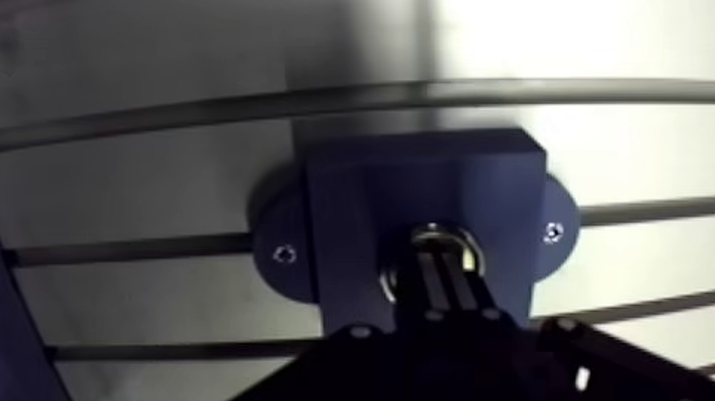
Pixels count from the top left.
### At what distance from the camera does the bearing located at (473, 251) appear (centimetres)?
17.7 cm

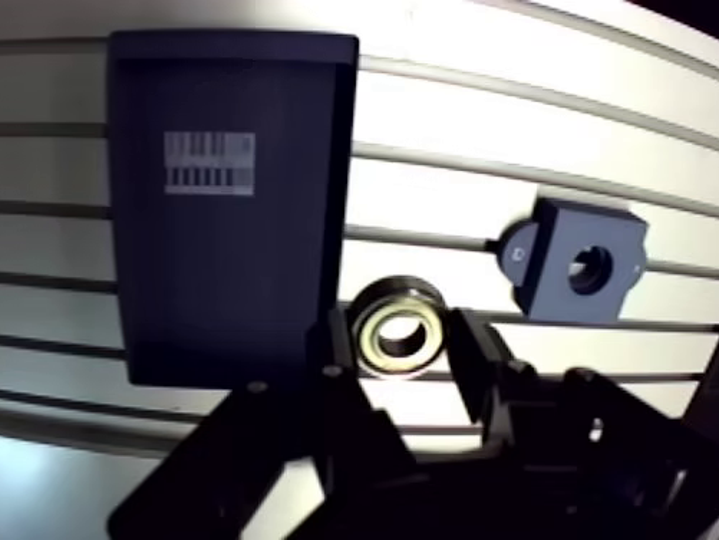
### At what distance from the camera does the dark shallow tray located at (231, 201) appear (centimetres)?
30.3 cm

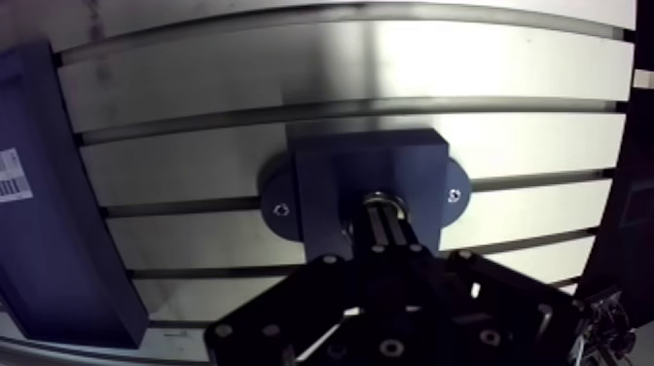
### At what distance from the camera does the spot at pixel (601, 123) appear (centimetres)?
19.1 cm

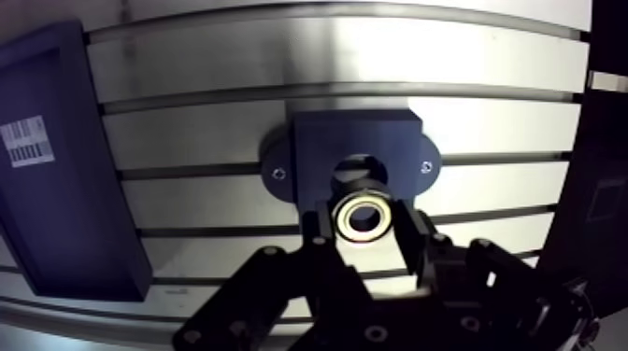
### At what distance from the camera does the white sticker located at (26, 140) appear (centimetres)?
21.1 cm

